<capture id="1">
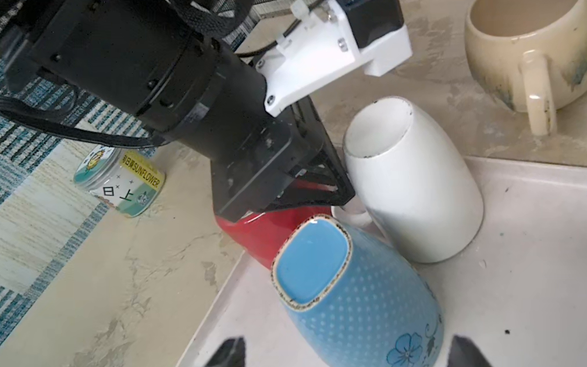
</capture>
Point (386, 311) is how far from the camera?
0.225 metres

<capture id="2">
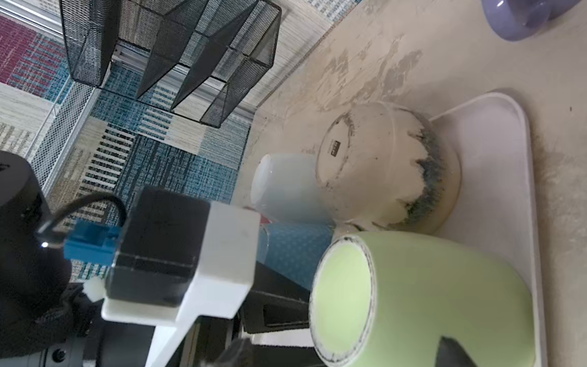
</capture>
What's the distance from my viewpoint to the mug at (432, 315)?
0.160 metres

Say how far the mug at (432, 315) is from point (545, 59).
0.186 metres

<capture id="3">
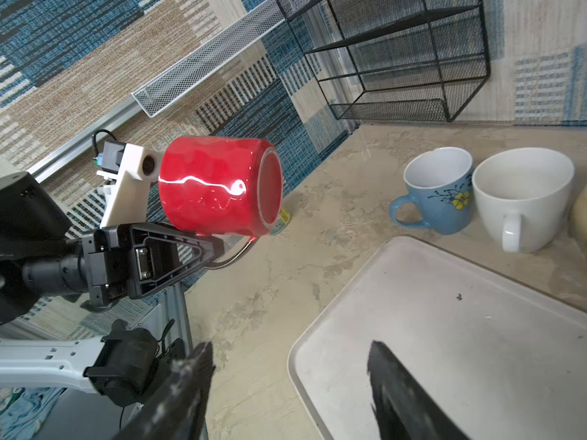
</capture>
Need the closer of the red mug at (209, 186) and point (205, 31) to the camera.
the red mug at (209, 186)

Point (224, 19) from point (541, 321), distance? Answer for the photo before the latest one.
0.678 metres

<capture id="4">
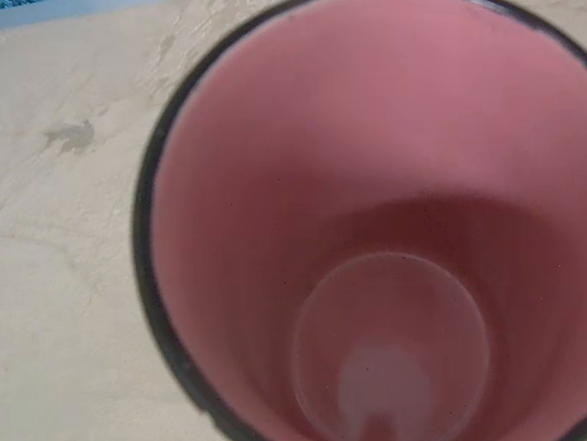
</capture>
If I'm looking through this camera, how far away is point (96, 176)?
0.249 metres

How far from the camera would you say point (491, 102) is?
0.088 metres

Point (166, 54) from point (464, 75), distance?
0.209 metres

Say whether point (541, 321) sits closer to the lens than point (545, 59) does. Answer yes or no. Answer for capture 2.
yes

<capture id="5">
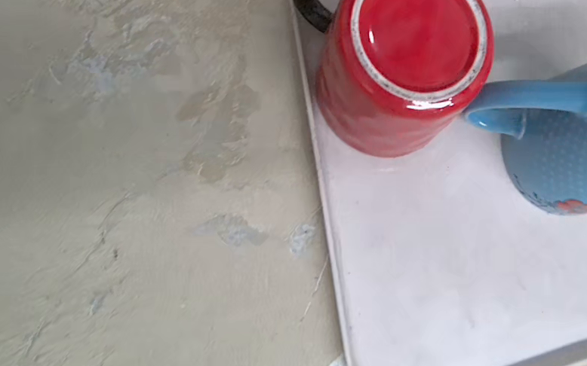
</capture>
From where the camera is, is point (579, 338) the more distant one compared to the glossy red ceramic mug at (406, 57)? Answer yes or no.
yes

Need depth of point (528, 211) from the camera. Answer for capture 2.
0.193 metres

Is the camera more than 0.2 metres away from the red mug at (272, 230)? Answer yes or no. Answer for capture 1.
yes

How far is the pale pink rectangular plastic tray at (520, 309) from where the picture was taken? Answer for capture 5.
0.297 metres

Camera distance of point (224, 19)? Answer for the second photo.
0.678 metres

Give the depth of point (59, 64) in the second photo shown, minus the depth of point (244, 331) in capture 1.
0.494 metres

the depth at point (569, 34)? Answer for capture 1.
0.233 metres

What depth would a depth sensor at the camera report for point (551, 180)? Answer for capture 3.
0.273 metres

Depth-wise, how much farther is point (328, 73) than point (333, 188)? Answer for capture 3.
0.110 metres

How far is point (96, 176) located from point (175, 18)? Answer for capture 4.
0.088 metres

